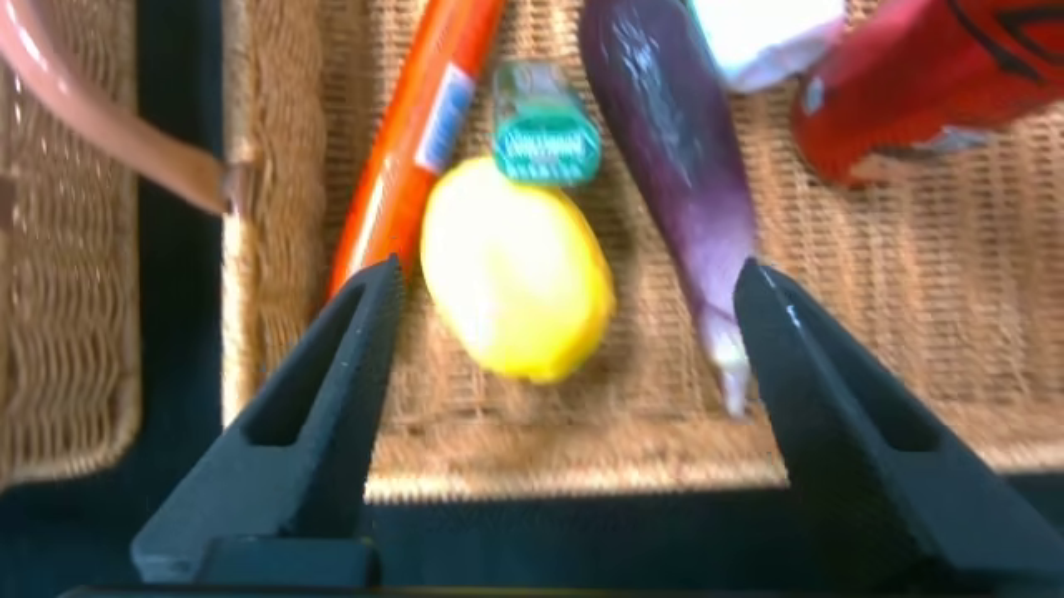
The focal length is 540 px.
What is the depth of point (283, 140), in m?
0.186
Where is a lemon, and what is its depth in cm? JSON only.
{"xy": [516, 268], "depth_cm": 17.4}
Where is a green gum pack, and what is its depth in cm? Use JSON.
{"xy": [544, 135], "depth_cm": 16.9}
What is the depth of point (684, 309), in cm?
23.0
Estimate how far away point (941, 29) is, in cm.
14.5
